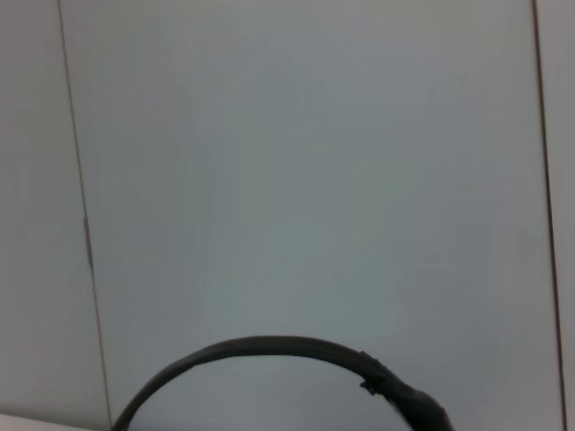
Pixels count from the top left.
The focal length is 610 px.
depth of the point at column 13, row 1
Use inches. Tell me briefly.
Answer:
Roughly 22.3 inches from the viewpoint.
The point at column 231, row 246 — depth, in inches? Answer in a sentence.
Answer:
The camera is 19.3 inches from the point at column 231, row 246.
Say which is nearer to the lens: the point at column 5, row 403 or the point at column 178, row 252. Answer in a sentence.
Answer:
The point at column 178, row 252 is closer.
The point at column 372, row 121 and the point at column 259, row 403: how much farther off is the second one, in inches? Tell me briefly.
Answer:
About 3.0 inches.
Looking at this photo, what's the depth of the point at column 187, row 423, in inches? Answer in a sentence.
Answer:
The depth is 21.1 inches.
